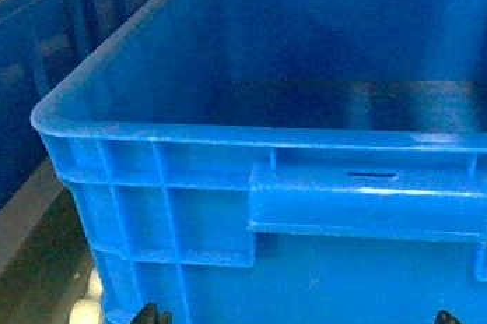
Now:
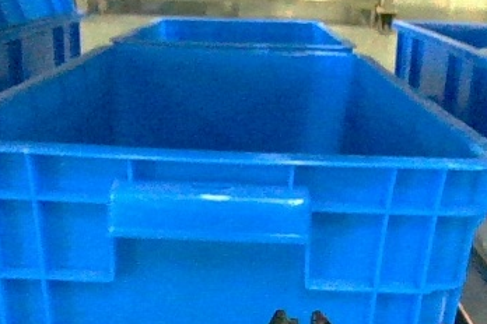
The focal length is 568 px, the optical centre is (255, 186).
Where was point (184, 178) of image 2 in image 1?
[336, 164]
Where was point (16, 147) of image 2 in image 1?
[140, 134]
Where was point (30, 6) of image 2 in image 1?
out of view
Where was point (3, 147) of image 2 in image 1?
[126, 134]
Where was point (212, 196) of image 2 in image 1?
[373, 189]
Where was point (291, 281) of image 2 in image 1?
[458, 271]
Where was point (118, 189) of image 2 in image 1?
[259, 178]
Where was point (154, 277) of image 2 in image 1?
[298, 262]
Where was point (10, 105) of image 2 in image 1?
[121, 52]
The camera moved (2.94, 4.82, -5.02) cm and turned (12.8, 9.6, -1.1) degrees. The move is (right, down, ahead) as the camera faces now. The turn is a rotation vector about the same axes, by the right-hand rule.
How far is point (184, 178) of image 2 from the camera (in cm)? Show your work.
Same point in image 1: (336, 164)
Lens distortion: small
Without the rotation = (336, 164) rotated by (-12.8, -9.6, 1.1) degrees = (240, 293)
Parallax in y = 293 − 178 = 115 px
Pixels from centre = 293 − 186 = 107 px
Depth = (focal length × move down − pixels from centre × move ahead) ÷ parallax = (568 × 4.82 − 107 × (-5.02)) ÷ 115 = (2737.76 − (-537.14)) ÷ 115 = 3274.9 ÷ 115 = 28.5 cm
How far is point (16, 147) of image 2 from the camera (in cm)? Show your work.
Same point in image 1: (140, 134)
Lens distortion: small
Without the rotation = (140, 134) rotated by (-12.8, -9.6, 1.1) degrees = (35, 259)
Parallax in y = 259 − 147 = 112 px
Pixels from centre = 259 − 186 = 73 px
Depth = (focal length × move down − pixels from centre × move ahead) ÷ parallax = (568 × 4.82 − 73 × (-5.02)) ÷ 112 = (2737.76 − (-366.46)) ÷ 112 = 3104.22 ÷ 112 = 27.7 cm
